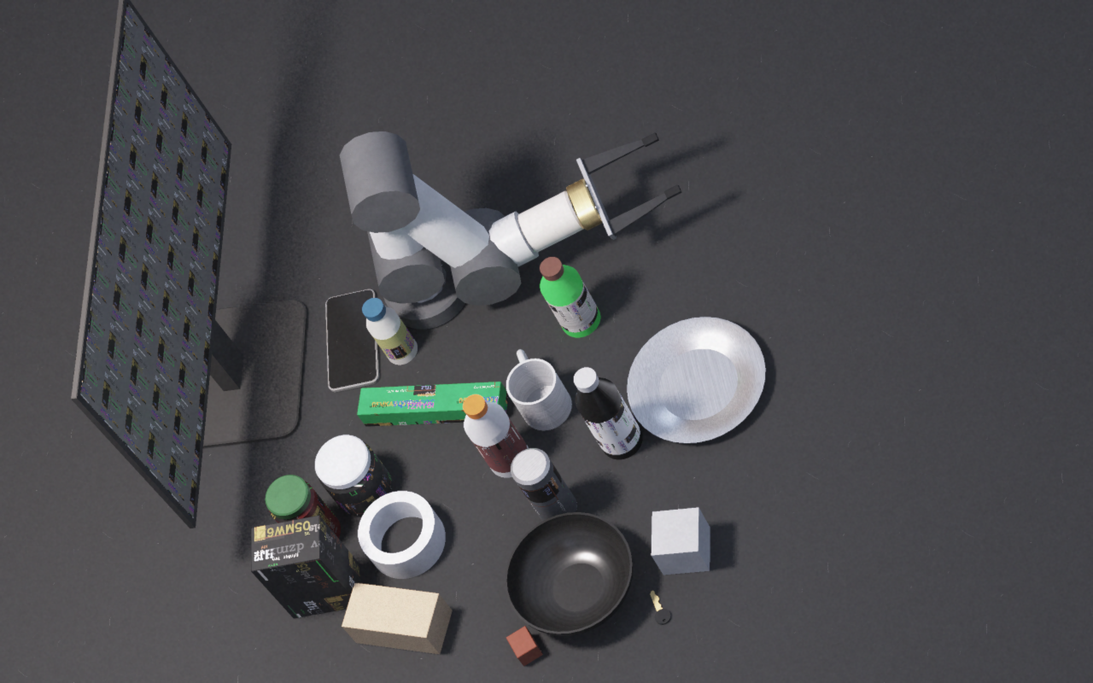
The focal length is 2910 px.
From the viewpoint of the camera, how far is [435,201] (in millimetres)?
3880

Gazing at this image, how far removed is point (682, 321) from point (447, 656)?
55.2 centimetres

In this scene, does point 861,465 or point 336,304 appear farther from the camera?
point 336,304

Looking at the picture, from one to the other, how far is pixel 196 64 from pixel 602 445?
1000 mm

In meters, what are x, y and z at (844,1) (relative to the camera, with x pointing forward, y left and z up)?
(4.120, -0.422, 0.481)

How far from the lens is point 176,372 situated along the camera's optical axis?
3.85 m

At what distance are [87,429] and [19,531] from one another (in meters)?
0.17

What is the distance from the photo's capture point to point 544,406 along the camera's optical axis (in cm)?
387.0

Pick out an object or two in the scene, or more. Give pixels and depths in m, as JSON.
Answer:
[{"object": "block", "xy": [680, 541], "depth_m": 3.711}, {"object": "key", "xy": [660, 611], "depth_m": 3.738}]

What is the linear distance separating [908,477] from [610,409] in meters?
0.39

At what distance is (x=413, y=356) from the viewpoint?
403.9 cm

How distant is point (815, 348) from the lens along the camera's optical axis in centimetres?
386.2

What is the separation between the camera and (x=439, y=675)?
3.79 m

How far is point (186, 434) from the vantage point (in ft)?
12.64

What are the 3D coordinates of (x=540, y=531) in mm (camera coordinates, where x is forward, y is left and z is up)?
(3803, 7, -248)

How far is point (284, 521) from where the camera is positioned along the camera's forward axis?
3843 mm

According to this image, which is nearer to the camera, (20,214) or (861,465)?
(861,465)

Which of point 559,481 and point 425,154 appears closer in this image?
point 559,481
